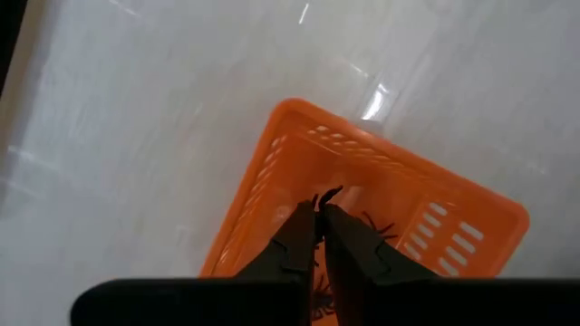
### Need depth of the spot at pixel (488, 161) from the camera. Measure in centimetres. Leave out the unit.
17.0

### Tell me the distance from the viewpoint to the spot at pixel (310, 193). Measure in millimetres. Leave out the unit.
165

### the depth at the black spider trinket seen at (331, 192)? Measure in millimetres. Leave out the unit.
164

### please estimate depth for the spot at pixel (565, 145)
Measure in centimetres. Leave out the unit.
16.9

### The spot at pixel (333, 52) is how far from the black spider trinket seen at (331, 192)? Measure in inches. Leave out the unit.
3.0

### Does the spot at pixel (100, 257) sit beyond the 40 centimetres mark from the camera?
no

